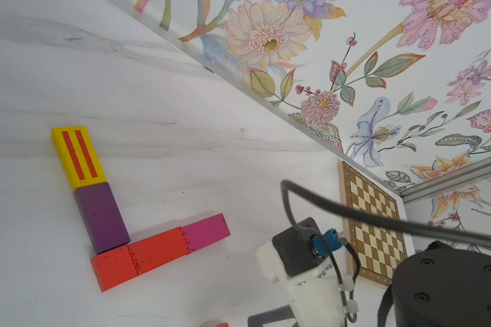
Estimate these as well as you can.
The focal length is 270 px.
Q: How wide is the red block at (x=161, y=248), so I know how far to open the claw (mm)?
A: About 28 mm, judging by the image.
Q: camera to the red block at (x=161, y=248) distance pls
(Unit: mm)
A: Roughly 277 mm from the viewpoint.
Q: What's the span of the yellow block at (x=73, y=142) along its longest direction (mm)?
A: Around 56 mm long.
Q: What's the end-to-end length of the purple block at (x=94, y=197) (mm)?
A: I'd put the purple block at (x=94, y=197) at 60 mm.
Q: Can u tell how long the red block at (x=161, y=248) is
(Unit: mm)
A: 55 mm or so.
